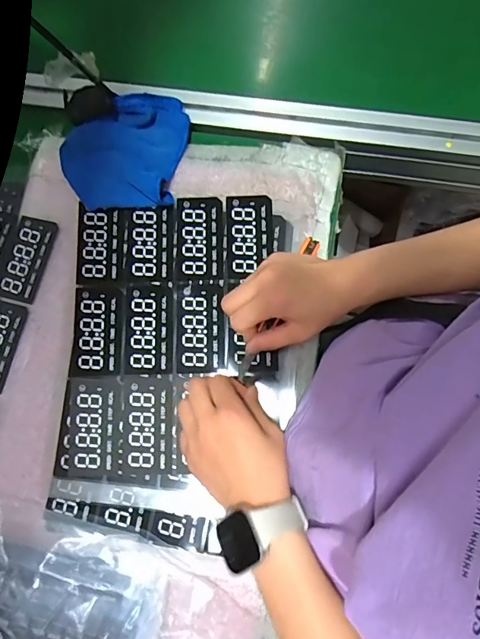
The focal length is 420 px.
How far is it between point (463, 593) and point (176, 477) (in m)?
0.28

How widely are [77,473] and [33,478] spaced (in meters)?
0.04

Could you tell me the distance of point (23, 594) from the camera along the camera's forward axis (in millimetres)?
367

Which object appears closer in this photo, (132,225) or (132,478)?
(132,478)

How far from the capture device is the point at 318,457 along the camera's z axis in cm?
31.5

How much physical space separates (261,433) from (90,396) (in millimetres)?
182

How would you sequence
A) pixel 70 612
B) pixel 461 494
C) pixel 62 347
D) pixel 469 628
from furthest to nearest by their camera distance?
pixel 62 347 → pixel 70 612 → pixel 461 494 → pixel 469 628

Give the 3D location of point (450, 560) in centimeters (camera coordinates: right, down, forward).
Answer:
(9.0, 10.3, 18.1)

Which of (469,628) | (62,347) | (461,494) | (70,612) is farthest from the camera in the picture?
(62,347)

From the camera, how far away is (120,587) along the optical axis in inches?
14.79

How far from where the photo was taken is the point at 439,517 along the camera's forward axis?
195mm

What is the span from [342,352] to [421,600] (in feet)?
0.64

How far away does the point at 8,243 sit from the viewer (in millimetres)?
454

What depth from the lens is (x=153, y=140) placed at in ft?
1.48

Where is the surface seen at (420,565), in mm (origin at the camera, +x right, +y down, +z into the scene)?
(82, 112, 194)

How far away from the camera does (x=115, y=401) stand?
418 mm

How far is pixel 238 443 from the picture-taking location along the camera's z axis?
0.33 m

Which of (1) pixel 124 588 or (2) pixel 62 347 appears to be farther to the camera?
(2) pixel 62 347

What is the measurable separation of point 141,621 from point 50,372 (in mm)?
243

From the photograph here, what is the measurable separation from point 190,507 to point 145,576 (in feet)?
0.23

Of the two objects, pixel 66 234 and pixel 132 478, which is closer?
pixel 132 478

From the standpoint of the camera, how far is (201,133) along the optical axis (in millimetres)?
480

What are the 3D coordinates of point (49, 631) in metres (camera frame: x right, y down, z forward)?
(-0.166, 0.272, 0.370)
